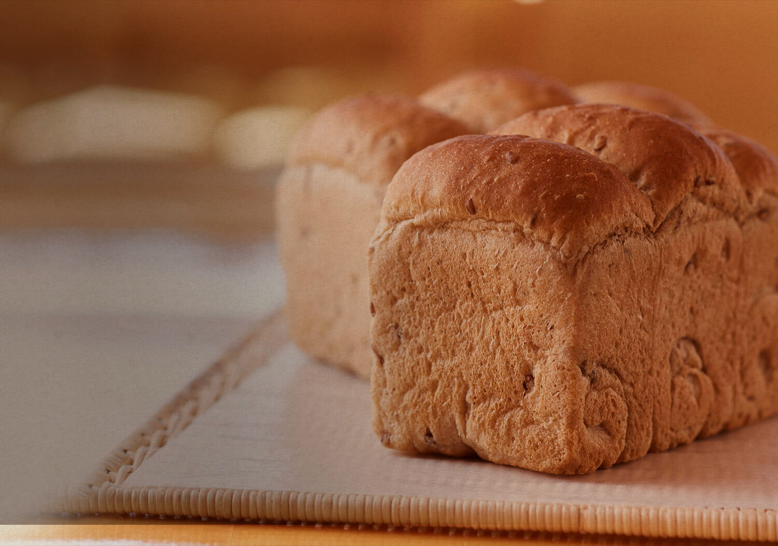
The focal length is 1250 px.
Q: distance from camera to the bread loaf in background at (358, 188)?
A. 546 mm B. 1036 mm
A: A
